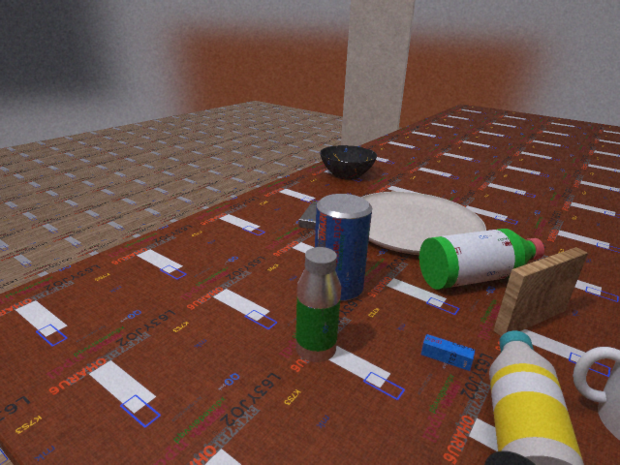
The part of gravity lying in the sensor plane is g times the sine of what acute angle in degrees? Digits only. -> 62
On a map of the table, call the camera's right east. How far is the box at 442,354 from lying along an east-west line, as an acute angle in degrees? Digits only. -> 26
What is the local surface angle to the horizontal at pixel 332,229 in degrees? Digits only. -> 90
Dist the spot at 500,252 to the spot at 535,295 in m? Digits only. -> 0.086
